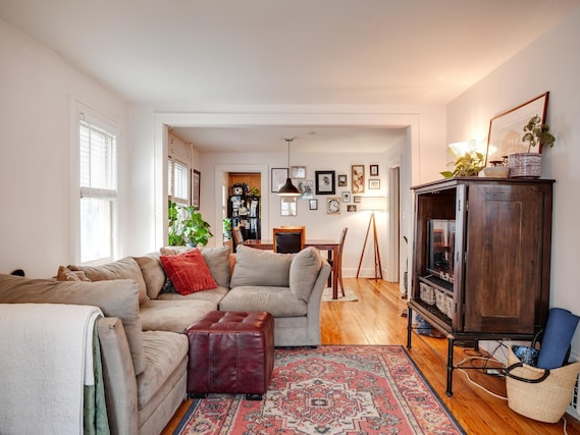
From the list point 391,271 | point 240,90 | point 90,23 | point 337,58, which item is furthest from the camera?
point 391,271

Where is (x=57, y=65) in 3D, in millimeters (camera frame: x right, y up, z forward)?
(-1874, 1226, 3100)

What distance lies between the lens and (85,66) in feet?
10.9

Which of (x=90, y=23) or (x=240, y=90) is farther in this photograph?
(x=240, y=90)

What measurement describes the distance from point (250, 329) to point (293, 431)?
2.07 feet

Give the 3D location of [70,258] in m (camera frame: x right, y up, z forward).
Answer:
(-1.86, -0.35, 3.25)

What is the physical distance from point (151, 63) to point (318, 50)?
1427mm

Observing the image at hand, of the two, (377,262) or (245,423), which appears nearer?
(245,423)

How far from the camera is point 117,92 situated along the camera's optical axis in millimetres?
4018

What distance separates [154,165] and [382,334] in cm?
312

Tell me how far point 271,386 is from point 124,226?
2668 millimetres

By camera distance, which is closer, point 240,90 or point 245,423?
point 245,423

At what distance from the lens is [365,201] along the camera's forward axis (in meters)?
7.15

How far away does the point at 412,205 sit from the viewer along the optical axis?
439 cm

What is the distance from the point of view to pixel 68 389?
1492 mm

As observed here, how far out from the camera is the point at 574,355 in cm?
229

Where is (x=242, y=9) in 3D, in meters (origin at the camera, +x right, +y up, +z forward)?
(-0.30, 1.29, 2.36)

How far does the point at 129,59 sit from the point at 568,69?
3.21 meters

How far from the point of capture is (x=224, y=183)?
26.8ft

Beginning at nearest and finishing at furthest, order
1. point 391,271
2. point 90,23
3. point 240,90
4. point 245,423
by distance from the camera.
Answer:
point 245,423 → point 90,23 → point 240,90 → point 391,271

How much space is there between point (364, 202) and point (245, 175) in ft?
11.3

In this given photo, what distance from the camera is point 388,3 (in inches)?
89.0

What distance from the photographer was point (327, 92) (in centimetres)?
393
